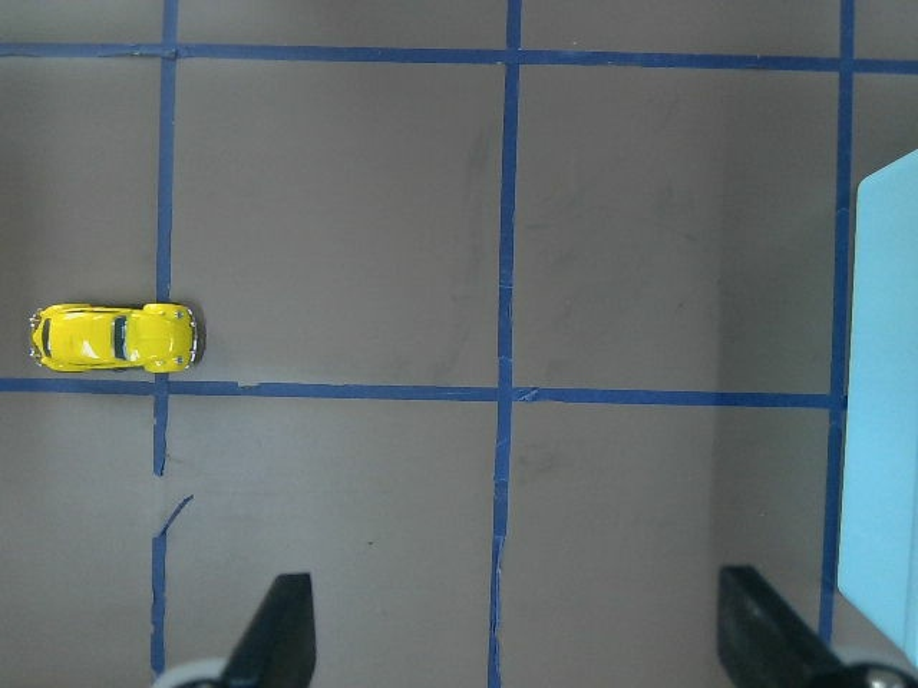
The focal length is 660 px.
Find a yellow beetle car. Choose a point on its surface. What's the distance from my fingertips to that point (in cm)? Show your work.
Where the fingertips would meet: at (512, 588), depth ~ 16.0 cm
Yellow beetle car: at (78, 337), depth ~ 44.3 cm
Forward = object depth - fingertip depth = 44.3 - 16.0 = 28.3 cm
Right of the fingertips ~ -27.2 cm
Down from the fingertips ~ -6.1 cm
Total distance = sqrt(forward**2 + right**2 + down**2) = sqrt(28.3**2 + (-27.2)**2 + (-6.1)**2) = 39.7 cm
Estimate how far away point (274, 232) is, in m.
0.475
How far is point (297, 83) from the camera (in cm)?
47.1
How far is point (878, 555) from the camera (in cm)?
42.5
